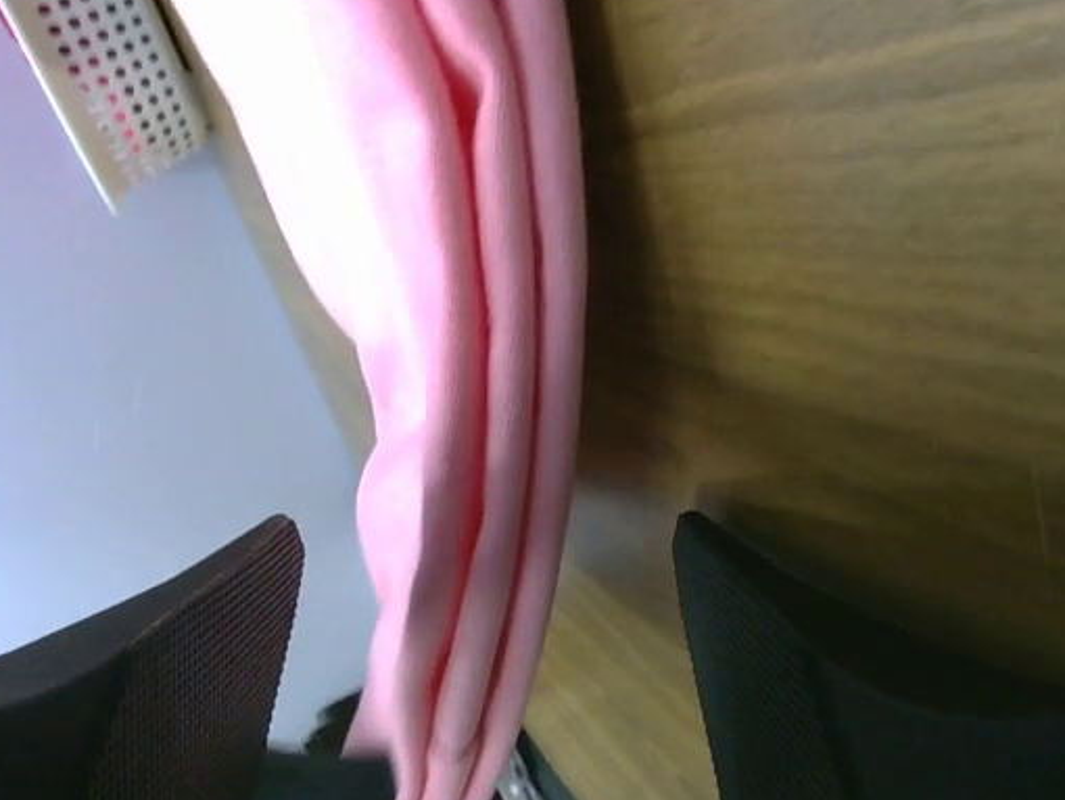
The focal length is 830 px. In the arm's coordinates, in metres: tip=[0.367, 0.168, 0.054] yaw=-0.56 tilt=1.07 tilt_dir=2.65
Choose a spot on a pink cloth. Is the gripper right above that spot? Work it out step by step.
Pink cloth: pixel (387, 55)
Going straight down, the gripper lands at: (642, 454)
Gap right in the picture ≈ -0.032 m
Gap up in the picture ≈ 0.073 m
Picture right, in the arm's axes = (cos(yaw), sin(yaw)) = (cos(-0.56), sin(-0.56)) = (0.847, -0.531)
Picture up, in the arm's axes = (-sin(yaw), cos(yaw)) = (0.531, 0.847)
Move = gap right · picture right + gap up · picture up = -0.032 · (0.847, -0.531) + 0.073 · (0.531, 0.847) = (0.012, 0.079) m
New position = tip + move = (0.367, 0.168) + (0.012, 0.079) = (0.379, 0.247) m
Length of the move = √(0.012² + 0.079²) = 0.080 m
Lined up (within 0.02 m)? 0.080 ≥ 0.02, so no
